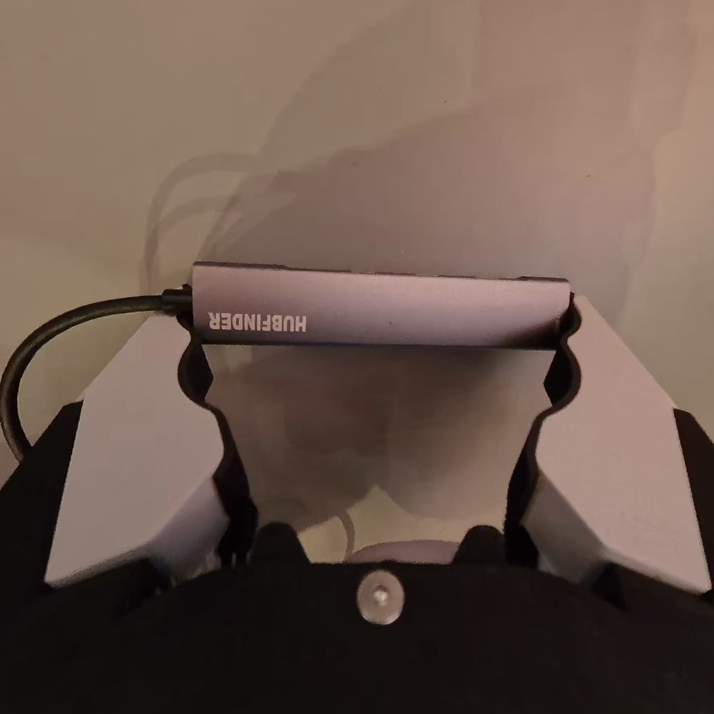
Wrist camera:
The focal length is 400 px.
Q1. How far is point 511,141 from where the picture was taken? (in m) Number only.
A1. 0.127

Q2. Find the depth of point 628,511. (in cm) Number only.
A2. 6.3

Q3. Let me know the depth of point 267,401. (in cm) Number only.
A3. 15.5

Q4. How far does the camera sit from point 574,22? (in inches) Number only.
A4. 4.6

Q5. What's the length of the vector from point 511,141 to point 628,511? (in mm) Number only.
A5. 117

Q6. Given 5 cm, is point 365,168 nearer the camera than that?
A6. No

